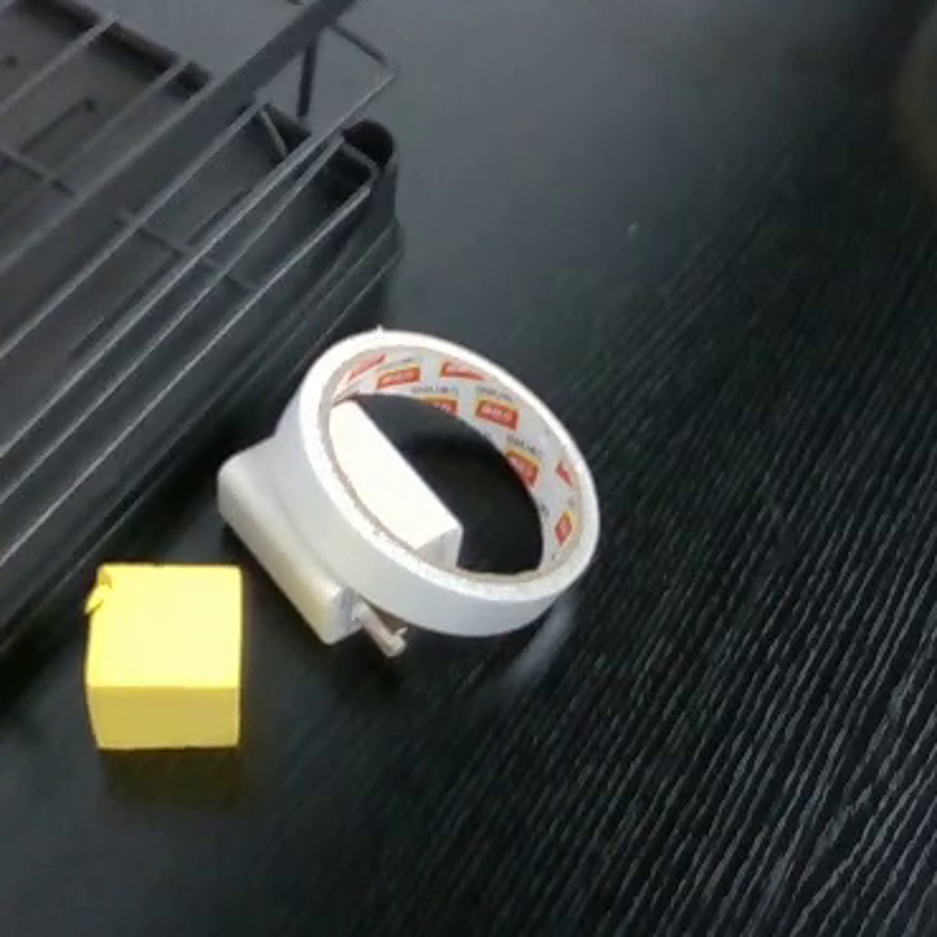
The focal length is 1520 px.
Tell me how wide the yellow cube is. Answer in cm. Leave out the unit. 3.7
Which one is farther, camera-wise: the white tape roll or the yellow cube? white tape roll
